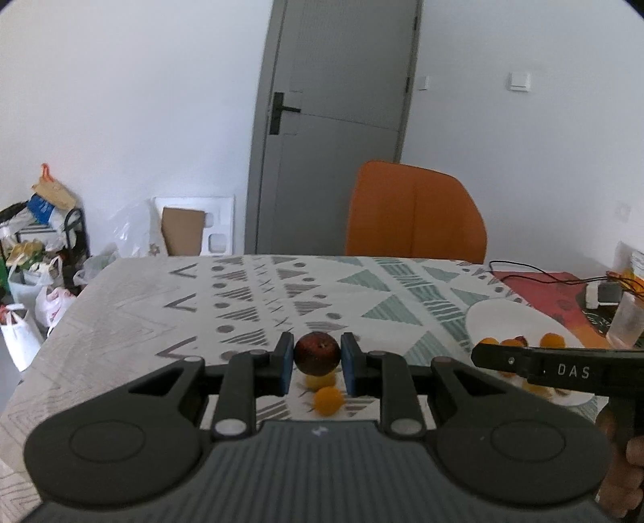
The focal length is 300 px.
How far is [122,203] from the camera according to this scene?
4.545 feet

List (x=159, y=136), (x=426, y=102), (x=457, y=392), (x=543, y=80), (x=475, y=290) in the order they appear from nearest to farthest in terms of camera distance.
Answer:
(x=457, y=392)
(x=475, y=290)
(x=543, y=80)
(x=159, y=136)
(x=426, y=102)

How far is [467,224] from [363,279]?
55.2 cm

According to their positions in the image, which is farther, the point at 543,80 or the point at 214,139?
the point at 214,139

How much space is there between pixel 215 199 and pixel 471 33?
5.285 feet

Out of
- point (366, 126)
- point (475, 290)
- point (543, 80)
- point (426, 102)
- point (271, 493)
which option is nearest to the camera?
point (271, 493)

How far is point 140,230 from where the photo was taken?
1.31 meters

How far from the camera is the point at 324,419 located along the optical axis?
0.729 feet

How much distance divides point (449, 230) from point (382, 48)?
1.29m

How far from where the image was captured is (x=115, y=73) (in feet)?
3.45

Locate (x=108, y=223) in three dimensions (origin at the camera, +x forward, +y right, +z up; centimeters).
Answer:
(135.5, -118.0, 25.0)

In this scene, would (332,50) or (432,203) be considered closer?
(432,203)

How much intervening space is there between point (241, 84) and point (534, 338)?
1599mm

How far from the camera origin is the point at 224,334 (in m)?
0.29

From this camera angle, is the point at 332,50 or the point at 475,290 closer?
the point at 475,290

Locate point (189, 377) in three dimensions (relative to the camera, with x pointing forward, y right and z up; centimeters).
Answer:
(8.0, -3.9, -3.3)

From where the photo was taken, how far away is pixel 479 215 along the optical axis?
0.82 meters

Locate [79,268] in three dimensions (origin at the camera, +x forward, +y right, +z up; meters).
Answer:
(1.269, -1.336, 0.002)

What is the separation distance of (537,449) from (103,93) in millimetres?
1867

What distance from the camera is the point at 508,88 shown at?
0.87m

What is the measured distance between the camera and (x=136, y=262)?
405 mm

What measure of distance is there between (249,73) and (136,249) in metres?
1.07

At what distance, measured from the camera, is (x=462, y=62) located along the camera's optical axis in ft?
3.57
